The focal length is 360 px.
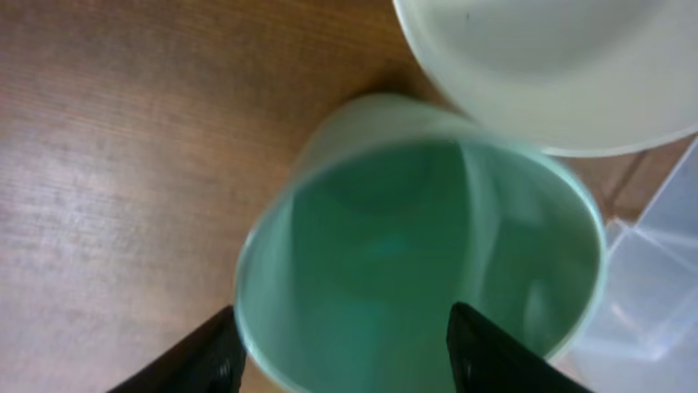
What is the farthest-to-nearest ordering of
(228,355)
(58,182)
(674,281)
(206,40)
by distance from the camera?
1. (674,281)
2. (58,182)
3. (206,40)
4. (228,355)

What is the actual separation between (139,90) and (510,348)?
0.479 feet

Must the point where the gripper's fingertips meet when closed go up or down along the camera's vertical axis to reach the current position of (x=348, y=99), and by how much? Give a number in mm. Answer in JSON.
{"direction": "up", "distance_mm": 71}

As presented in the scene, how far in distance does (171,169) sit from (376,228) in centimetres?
8.9

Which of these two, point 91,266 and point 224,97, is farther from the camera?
point 91,266

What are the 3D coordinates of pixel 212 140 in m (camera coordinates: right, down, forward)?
(-0.055, -0.023, 0.142)

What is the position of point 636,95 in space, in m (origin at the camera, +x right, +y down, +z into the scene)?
(0.090, -0.032, 0.110)

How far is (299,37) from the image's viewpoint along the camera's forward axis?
12.5 cm

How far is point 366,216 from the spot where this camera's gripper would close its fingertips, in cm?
5.8

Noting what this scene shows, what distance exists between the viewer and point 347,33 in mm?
125

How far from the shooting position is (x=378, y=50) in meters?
0.128

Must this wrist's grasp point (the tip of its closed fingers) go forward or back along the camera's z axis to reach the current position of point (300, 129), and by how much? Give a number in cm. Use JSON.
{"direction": "forward", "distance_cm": 4.5}

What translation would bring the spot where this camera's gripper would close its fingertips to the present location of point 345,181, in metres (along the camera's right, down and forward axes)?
(-0.001, -0.040, 0.046)

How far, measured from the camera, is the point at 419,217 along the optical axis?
145 mm

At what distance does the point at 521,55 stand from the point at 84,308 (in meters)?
0.233

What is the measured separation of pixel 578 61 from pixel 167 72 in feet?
0.496

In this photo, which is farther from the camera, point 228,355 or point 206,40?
point 206,40

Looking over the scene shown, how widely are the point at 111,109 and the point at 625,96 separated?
181 millimetres

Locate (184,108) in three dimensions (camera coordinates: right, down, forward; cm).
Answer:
(-6.4, -3.4, 13.6)

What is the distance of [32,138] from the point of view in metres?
0.140

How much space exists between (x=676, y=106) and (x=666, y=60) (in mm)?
19

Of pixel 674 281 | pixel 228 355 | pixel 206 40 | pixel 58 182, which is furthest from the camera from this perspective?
pixel 674 281

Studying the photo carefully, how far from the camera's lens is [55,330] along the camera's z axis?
18.7 cm

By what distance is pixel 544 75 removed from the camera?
0.131 m

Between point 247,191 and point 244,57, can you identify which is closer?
point 244,57

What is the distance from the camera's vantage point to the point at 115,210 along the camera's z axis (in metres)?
0.155

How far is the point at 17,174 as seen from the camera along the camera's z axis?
147 mm
